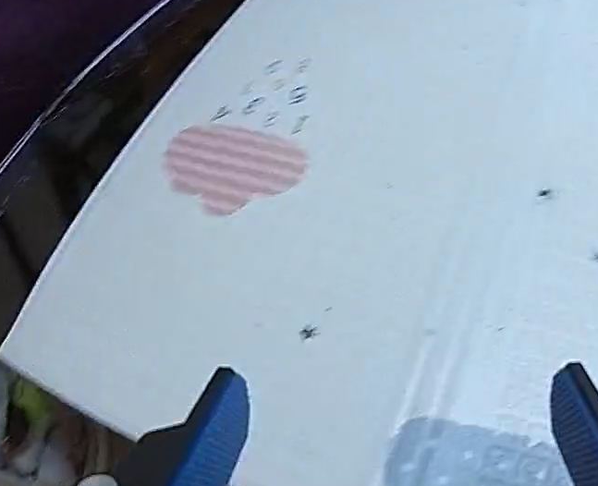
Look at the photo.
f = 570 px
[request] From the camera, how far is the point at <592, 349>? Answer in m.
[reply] 0.41
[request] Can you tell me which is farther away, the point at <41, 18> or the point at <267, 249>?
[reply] point at <41, 18>
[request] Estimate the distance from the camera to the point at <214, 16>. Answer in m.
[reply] 0.78
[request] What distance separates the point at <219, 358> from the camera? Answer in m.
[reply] 0.46
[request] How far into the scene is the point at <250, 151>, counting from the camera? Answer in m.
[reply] 0.58
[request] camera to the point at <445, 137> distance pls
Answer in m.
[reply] 0.54
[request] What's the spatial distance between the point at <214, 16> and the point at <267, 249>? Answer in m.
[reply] 0.44
